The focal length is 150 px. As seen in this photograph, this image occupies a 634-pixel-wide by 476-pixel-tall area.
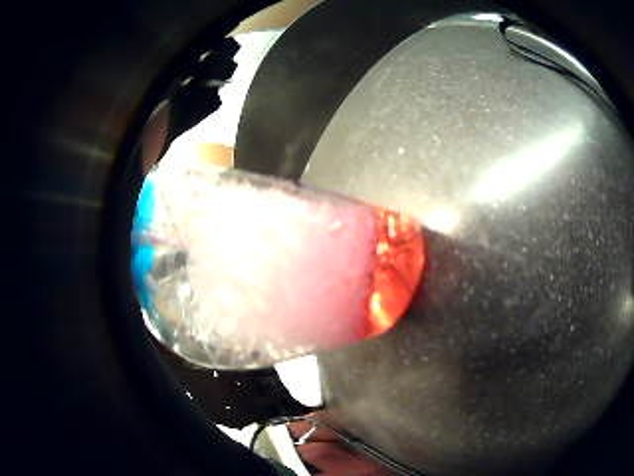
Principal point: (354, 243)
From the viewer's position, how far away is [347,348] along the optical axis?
115 mm

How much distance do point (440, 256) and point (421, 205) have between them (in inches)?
1.14

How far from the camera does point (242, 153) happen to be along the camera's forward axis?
292mm

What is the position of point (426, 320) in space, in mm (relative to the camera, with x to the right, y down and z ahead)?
(34, 36, 62)

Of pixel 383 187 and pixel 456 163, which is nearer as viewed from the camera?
pixel 456 163

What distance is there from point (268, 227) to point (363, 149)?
0.143 metres

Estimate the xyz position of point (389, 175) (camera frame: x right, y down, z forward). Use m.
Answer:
(0.024, -0.047, 0.097)

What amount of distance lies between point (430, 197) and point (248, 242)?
7.7 cm

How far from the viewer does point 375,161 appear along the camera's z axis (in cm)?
11.2

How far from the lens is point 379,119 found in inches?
4.53

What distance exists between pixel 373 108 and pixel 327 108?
21.0 cm

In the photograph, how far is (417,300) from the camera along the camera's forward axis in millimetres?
68

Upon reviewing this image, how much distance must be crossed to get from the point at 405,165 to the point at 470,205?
0.164 feet

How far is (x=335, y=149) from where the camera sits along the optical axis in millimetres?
203

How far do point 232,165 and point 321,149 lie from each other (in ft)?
0.910

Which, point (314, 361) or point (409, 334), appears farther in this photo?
point (314, 361)

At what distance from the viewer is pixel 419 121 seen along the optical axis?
0.076 meters

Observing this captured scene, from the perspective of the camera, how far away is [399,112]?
0.093 meters

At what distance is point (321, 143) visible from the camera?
0.293m

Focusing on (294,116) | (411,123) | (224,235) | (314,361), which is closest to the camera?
(224,235)

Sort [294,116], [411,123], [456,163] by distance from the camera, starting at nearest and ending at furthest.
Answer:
[456,163] < [411,123] < [294,116]

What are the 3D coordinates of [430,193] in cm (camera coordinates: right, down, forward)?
(3.9, -2.5, 6.9)

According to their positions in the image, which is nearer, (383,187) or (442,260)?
(442,260)
